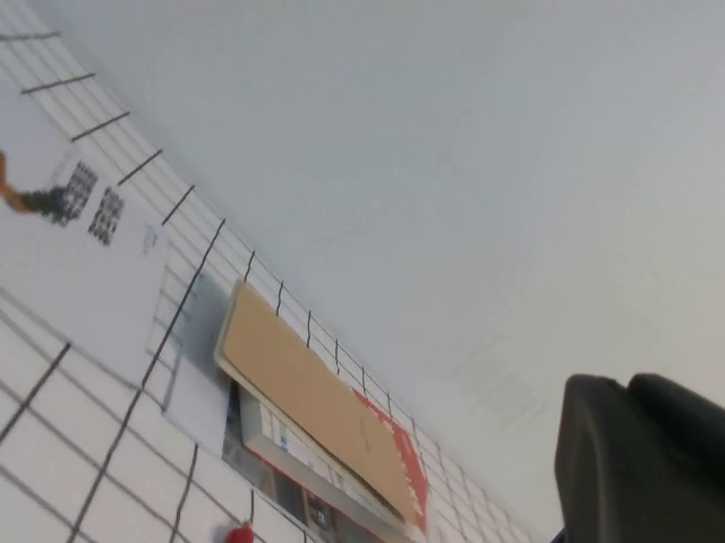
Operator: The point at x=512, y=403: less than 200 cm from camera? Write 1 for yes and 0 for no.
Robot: 1
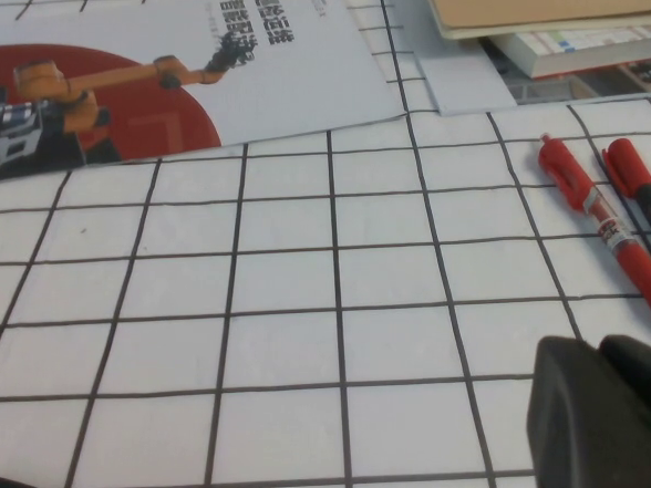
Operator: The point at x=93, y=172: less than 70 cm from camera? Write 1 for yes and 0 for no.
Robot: 1
